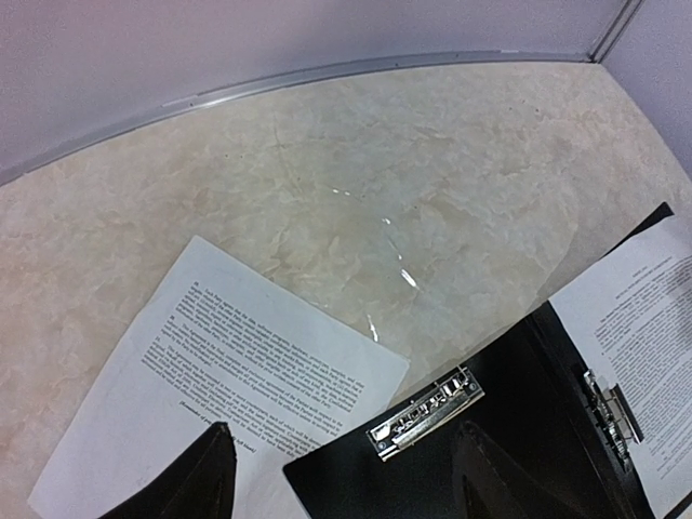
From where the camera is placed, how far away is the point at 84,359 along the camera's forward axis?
0.251m

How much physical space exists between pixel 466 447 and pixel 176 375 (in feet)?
0.794

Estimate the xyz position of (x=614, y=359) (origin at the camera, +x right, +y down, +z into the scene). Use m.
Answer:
(0.262, 0.101, 0.279)

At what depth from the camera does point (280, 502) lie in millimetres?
228

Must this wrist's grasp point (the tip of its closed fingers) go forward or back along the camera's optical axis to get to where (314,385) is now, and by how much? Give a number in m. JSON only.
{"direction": "forward", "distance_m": 0.176}

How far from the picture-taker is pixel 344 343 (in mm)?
284

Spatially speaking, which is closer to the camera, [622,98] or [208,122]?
[208,122]

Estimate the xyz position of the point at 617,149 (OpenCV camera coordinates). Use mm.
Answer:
(422, -160, 441)

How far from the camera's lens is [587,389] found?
27.2 centimetres

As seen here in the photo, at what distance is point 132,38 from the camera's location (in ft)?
0.956

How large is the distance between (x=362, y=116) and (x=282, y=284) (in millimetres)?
212

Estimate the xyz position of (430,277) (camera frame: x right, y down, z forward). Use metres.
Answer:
(0.077, 0.020, 0.318)

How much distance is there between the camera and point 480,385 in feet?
0.907

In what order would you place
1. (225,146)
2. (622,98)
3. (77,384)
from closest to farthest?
(77,384) < (225,146) < (622,98)

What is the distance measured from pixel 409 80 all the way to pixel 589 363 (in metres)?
0.384

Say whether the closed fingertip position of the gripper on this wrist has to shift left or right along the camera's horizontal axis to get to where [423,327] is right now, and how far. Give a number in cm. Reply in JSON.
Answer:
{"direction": "right", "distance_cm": 6.7}

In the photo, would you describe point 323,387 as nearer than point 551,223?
Yes

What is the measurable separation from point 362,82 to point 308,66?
0.249 feet

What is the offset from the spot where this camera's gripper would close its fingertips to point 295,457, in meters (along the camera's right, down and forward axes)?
(-0.035, 0.099, 0.151)

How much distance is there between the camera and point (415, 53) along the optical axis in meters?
0.470

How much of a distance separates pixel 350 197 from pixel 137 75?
27.7 cm

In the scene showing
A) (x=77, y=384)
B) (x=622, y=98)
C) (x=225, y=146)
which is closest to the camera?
(x=77, y=384)

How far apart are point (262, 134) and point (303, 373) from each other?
0.791ft

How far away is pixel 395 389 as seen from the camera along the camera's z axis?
274mm

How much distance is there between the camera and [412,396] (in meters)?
0.271

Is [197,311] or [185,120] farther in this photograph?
[185,120]

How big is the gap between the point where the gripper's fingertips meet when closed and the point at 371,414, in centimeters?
18.6
